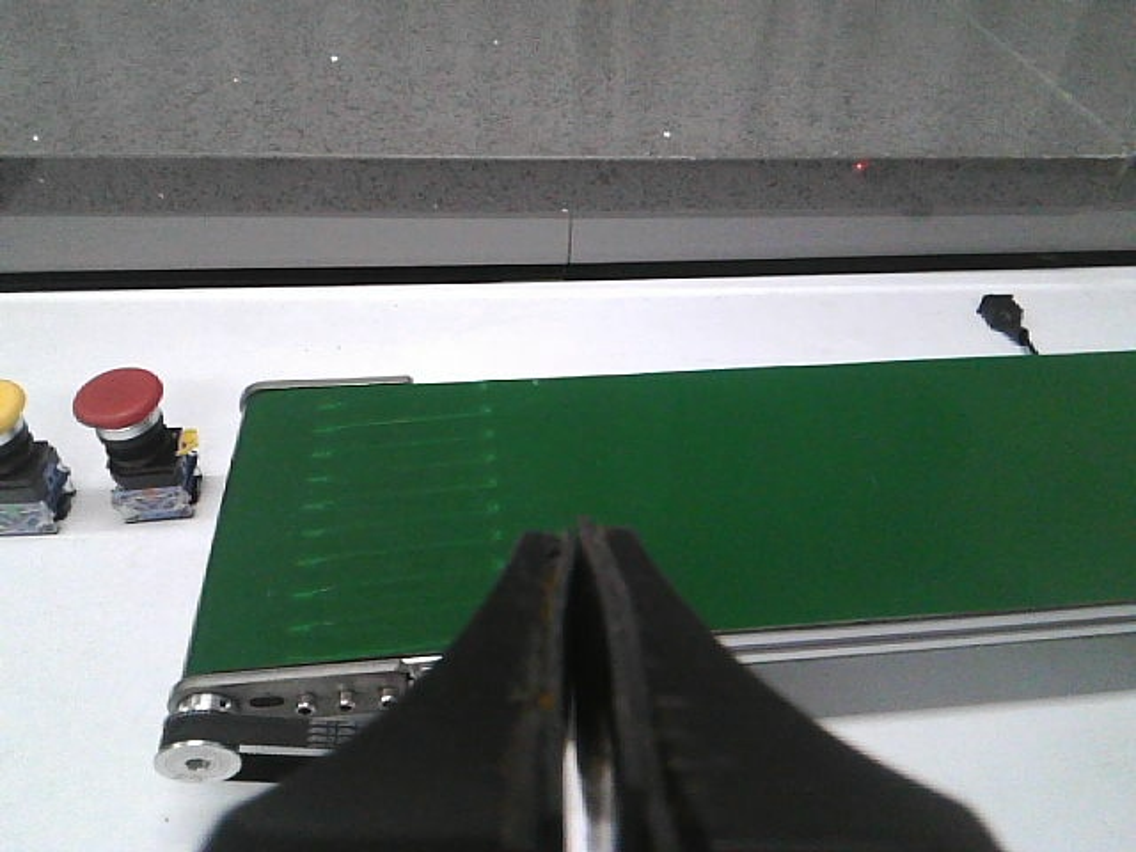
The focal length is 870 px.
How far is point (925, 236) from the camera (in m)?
0.629
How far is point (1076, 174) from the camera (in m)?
0.590
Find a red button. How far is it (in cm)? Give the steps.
Location: (119, 398)
Opposite edges: (75, 398), (160, 398)
Size in pixels = 160 - 75 = 85 px
Real size ≈ 3.8 cm
Depth = focal length · real size / size in pixels = 870 · 3.8 / 85 = 38.9 cm
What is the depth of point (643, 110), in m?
0.603
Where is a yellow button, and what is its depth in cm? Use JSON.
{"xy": [13, 398], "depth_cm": 40.0}
